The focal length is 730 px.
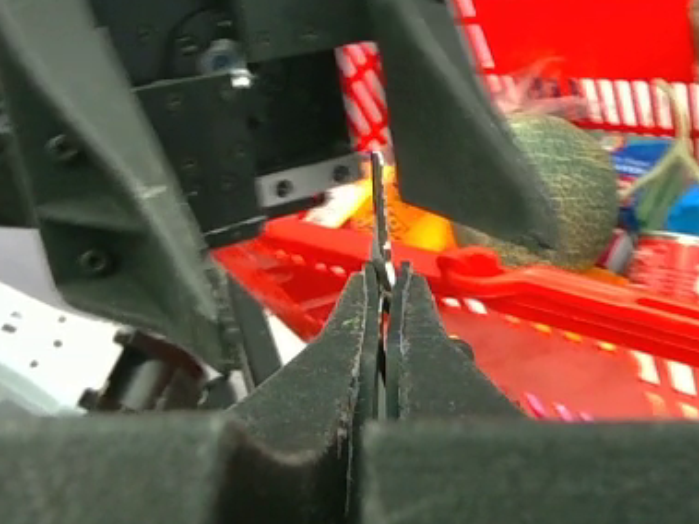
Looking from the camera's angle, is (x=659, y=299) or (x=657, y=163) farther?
(x=657, y=163)

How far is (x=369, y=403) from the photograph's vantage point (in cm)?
9.0

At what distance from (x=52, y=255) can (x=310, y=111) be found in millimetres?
87

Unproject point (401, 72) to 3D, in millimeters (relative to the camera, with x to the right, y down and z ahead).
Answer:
(15, -55, 205)

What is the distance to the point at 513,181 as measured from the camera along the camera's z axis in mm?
175

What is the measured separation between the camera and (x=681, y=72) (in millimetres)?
493

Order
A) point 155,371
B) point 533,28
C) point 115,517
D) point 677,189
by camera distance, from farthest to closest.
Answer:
point 533,28 > point 155,371 > point 677,189 > point 115,517

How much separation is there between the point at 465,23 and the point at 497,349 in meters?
0.34

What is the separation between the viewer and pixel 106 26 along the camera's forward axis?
191 mm

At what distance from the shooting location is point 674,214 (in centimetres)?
45.0

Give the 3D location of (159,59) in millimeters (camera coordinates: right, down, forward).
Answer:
(-52, -56, 201)

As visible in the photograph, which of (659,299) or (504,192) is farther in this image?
(659,299)

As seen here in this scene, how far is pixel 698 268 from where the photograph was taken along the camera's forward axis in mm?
407

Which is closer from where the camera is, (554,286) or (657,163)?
(554,286)

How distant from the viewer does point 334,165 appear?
0.23 meters

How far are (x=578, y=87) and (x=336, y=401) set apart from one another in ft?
1.75

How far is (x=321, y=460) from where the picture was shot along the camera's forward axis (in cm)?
5.4

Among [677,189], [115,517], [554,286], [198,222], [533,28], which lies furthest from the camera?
[533,28]

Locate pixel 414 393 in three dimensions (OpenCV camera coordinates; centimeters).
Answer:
(0.8, 1.6, 8.8)

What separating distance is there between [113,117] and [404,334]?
0.288 ft

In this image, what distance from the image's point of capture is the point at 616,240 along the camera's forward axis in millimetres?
484

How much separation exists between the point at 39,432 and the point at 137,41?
17.8 cm

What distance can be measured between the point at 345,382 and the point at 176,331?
82mm
